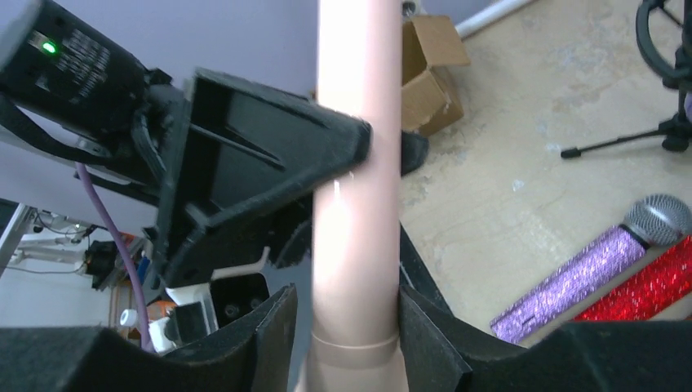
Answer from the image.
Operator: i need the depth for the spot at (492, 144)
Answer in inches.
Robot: 21.9 in.
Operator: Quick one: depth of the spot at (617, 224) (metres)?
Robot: 0.412 m.
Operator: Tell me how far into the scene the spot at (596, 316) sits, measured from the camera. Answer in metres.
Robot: 0.366 m.
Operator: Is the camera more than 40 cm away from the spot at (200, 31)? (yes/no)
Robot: Yes.
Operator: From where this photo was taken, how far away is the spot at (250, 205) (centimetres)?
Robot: 14.1 cm.
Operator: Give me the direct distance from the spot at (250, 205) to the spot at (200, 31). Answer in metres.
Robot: 0.563 m.
